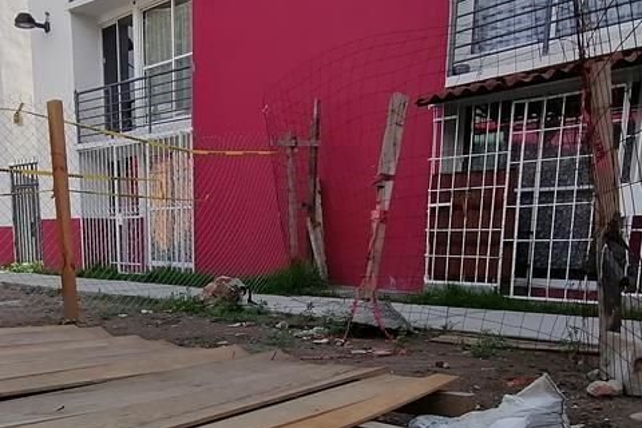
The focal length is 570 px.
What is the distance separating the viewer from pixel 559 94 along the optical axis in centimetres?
632

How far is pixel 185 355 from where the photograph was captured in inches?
122

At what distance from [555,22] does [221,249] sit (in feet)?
16.0

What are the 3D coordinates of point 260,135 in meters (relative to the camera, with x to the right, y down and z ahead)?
(-0.92, -1.08, 8.31)

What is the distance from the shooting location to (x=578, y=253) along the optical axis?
6104mm

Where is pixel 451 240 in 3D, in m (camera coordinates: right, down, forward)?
(1.37, 0.33, 6.67)

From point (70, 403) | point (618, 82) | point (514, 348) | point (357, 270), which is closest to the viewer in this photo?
point (70, 403)

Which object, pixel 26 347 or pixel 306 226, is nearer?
pixel 26 347

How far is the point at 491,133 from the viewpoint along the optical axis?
670cm

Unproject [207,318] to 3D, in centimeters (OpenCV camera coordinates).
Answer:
(-117, 108, 565)

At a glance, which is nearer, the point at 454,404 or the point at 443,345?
the point at 454,404

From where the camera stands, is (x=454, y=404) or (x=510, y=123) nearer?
(x=454, y=404)

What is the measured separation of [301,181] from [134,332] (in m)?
3.14

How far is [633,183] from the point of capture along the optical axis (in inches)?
226

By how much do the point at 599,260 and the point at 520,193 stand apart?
295 centimetres

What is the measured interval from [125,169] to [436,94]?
5.87m

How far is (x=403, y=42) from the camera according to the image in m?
7.05

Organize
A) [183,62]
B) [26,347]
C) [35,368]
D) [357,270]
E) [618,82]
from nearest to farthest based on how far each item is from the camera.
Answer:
[35,368]
[26,347]
[618,82]
[357,270]
[183,62]

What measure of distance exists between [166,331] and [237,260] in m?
3.29

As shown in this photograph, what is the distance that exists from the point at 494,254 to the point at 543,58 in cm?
195

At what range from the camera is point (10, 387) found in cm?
219

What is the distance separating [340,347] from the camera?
4.49m

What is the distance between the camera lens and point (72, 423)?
6.01 ft
